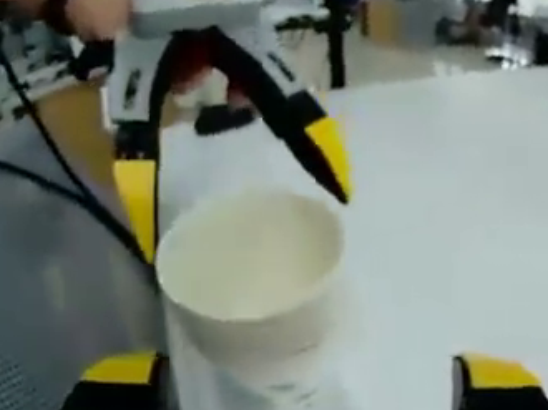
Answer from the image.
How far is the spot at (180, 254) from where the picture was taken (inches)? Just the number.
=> 5.2
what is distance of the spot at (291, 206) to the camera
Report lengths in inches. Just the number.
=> 5.7
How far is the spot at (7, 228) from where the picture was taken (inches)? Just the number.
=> 6.9
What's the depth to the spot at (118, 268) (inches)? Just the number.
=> 10.2
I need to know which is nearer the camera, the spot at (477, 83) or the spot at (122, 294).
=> spot at (122, 294)
